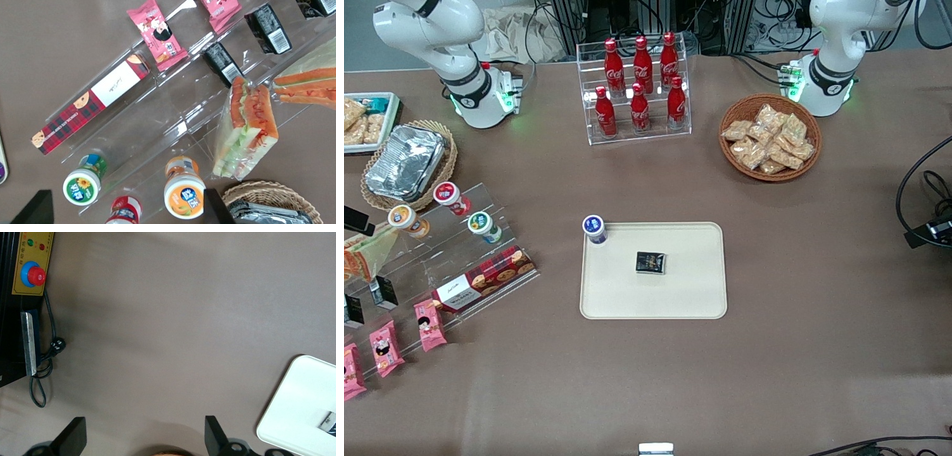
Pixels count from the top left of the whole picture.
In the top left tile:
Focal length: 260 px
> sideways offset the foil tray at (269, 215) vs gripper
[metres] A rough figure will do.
right 0.24
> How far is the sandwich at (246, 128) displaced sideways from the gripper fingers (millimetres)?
right 117
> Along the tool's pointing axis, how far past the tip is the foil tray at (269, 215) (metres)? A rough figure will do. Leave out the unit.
0.32
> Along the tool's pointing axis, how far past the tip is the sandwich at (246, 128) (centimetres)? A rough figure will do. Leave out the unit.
13
